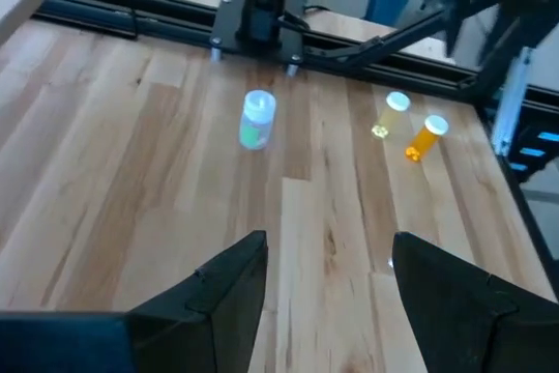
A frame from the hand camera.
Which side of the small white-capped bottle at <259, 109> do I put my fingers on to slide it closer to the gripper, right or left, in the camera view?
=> left
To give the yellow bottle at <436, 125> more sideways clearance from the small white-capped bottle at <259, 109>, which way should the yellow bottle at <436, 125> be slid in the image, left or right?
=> right
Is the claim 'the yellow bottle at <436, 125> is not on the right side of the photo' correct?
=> no
